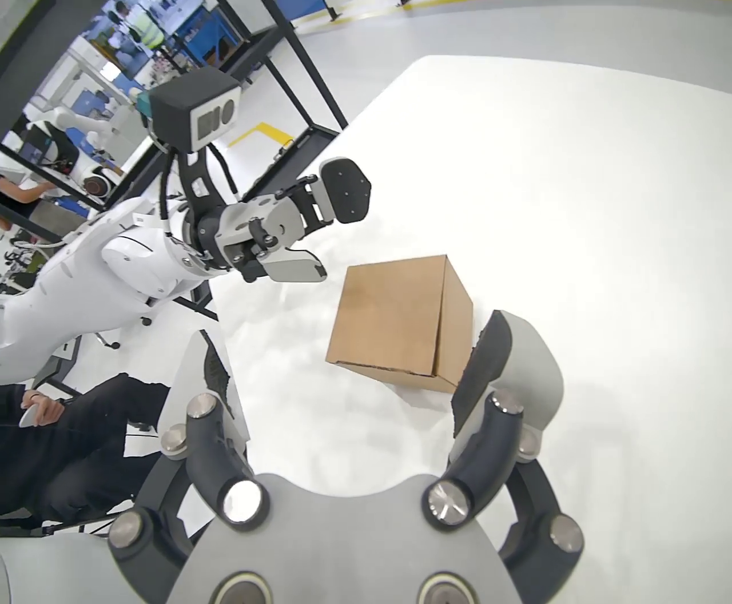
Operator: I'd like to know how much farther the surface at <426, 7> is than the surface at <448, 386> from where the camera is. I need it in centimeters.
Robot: The surface at <426, 7> is 180.0 cm farther back.
